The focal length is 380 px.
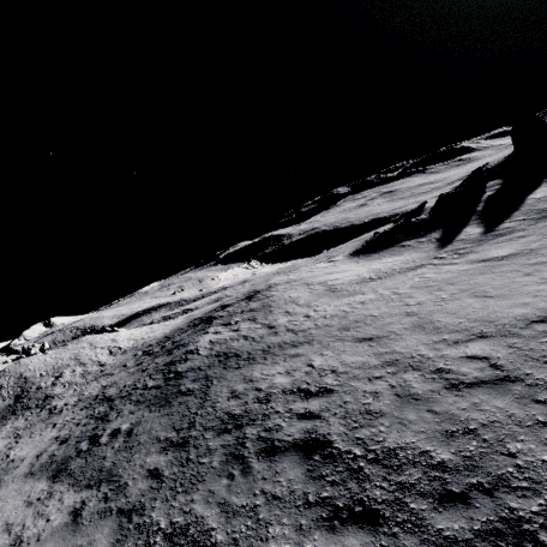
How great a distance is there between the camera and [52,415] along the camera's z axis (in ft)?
67.0

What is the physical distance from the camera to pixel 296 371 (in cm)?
1233

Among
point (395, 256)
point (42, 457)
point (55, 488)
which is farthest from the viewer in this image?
point (395, 256)

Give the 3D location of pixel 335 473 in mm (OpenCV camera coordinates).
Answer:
(1111, 3660, 7376)

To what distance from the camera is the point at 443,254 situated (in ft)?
68.5

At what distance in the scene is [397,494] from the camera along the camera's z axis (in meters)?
6.43

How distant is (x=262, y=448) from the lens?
8959 millimetres

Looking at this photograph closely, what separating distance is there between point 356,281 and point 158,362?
11.3m

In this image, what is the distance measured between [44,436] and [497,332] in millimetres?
18158

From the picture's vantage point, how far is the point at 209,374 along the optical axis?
580 inches

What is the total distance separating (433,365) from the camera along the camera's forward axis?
9686 mm

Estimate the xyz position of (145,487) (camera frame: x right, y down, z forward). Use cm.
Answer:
(-305, 505, 926)

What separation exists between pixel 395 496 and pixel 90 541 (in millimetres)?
6346

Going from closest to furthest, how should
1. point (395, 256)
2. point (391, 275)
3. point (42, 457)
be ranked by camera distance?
point (42, 457), point (391, 275), point (395, 256)

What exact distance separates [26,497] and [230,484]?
743 cm

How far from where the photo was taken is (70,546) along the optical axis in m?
8.27

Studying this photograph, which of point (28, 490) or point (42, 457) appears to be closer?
point (28, 490)

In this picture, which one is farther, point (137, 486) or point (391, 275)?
point (391, 275)

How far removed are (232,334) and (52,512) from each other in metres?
10.2

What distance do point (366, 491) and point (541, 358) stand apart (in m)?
4.75

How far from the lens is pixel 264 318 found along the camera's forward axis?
19667mm

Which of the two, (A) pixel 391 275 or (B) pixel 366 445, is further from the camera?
(A) pixel 391 275

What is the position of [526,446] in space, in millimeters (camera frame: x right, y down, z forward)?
(3932, 2700, 6413)
